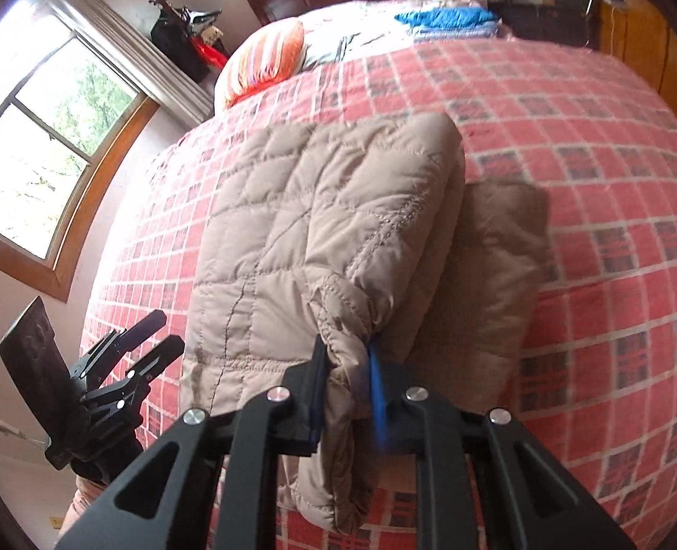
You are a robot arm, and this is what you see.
distance the jacket located at (x=310, y=216) to the spot at (x=467, y=97) (m) = 0.296
real distance the spot at (x=466, y=402) to the sleeve located at (x=494, y=269) (m) = 0.085
the spot at (x=566, y=333) depth (m) = 0.149
lens-to-jacket located at (x=310, y=216) distance (m) = 0.183
distance camera to the sleeve located at (x=494, y=269) (m) = 0.157
the spot at (x=129, y=142) depth value (m) = 1.240
the spot at (x=201, y=215) observed depth (m) = 0.421
true distance the spot at (x=575, y=368) to the spot at (x=201, y=215) (m) = 0.523
